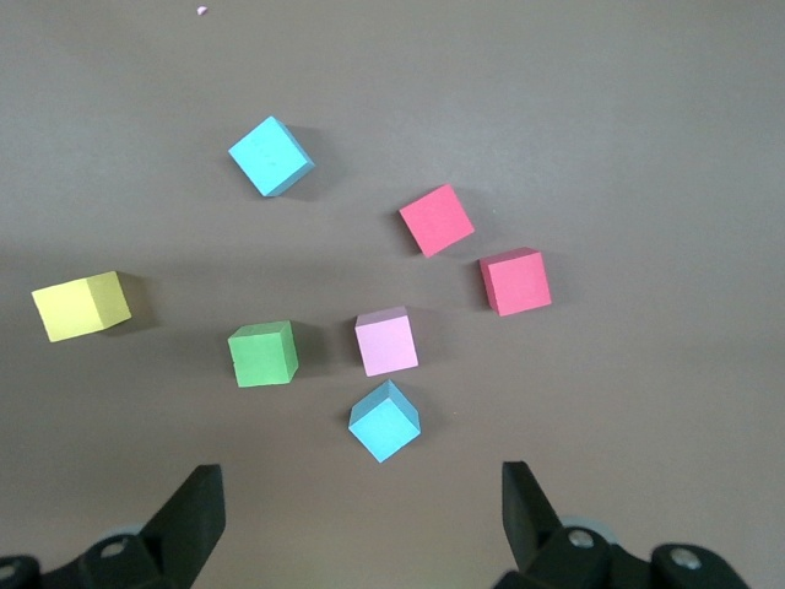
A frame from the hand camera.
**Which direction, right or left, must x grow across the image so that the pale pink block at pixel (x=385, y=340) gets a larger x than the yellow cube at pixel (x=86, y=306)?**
right

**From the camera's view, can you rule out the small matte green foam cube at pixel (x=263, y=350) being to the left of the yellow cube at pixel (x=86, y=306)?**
yes

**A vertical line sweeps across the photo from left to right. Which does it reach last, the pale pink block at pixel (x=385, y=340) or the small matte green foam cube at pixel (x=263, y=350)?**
the pale pink block

